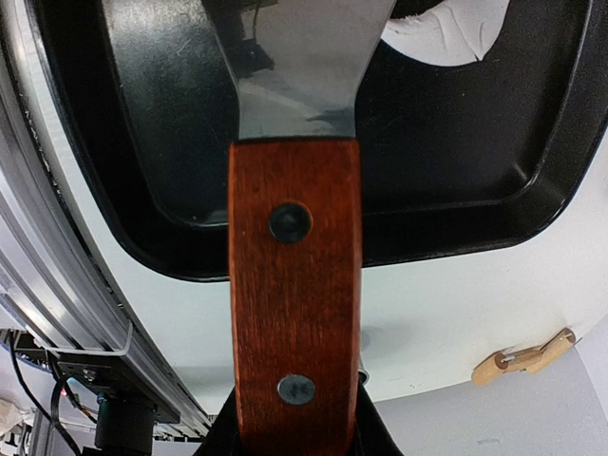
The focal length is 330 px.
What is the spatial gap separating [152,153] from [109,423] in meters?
0.281

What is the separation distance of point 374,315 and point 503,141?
158mm

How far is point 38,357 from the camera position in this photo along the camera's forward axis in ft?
0.760

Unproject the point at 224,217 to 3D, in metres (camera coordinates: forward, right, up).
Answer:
(0.158, -0.036, 0.006)

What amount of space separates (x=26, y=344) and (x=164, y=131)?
10.45 inches

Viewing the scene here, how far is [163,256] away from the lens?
15.0 centimetres

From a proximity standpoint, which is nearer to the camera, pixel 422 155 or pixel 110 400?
pixel 422 155

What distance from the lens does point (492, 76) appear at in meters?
0.118

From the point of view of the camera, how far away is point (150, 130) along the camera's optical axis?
122 millimetres

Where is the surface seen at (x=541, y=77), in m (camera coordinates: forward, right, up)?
(0.118, 0.121, 0.074)

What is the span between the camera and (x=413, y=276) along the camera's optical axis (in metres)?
0.212

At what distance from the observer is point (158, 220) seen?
5.94 inches

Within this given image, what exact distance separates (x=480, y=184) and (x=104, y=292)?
244mm

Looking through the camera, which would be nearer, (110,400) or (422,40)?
(422,40)

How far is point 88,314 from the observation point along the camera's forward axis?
190 millimetres

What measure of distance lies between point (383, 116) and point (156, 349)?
0.262 metres

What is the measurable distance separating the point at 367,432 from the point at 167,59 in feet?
0.429

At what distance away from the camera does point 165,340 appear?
239mm

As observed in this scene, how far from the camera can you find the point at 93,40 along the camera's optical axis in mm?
89

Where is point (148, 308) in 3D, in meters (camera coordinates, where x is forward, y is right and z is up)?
(0.207, -0.103, -0.056)

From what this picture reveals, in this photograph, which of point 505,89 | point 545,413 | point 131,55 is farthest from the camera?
point 545,413

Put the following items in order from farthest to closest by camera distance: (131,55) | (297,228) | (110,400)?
(110,400) → (131,55) → (297,228)

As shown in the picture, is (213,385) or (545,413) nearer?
(213,385)
